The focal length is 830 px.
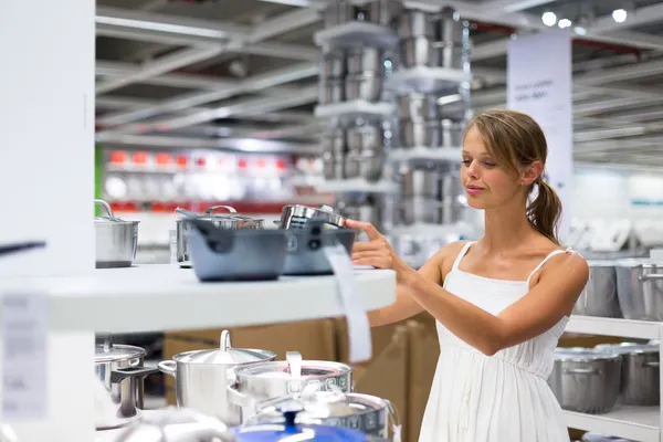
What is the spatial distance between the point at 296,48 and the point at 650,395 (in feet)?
19.2

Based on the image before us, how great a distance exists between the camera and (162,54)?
31.0 feet

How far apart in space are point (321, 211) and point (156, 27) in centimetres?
618

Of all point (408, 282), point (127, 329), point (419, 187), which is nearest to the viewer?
point (127, 329)

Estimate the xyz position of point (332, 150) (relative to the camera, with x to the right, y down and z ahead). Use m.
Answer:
(0.00, -0.52, 6.18)

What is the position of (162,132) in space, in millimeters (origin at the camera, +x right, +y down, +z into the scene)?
(-3269, -1726, 16047)

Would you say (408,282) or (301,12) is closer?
(408,282)

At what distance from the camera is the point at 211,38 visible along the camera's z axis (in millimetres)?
7793

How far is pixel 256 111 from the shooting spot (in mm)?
13133

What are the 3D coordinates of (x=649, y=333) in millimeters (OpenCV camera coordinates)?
(1208, 426, 3145)

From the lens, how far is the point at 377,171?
238 inches

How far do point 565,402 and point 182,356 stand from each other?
2116 mm

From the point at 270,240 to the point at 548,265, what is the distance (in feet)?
4.22

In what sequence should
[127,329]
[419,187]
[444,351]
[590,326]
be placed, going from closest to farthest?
[127,329] < [444,351] < [590,326] < [419,187]

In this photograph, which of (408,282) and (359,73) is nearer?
(408,282)

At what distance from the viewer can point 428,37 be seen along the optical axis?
5.93m

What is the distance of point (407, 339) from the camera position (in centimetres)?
468

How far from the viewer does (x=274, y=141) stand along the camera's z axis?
17.6 metres

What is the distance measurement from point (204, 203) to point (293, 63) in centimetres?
655

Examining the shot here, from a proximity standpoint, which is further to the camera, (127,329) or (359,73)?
(359,73)

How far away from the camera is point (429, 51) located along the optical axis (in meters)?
5.91

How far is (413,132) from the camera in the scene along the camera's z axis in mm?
5918

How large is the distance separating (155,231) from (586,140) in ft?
30.2
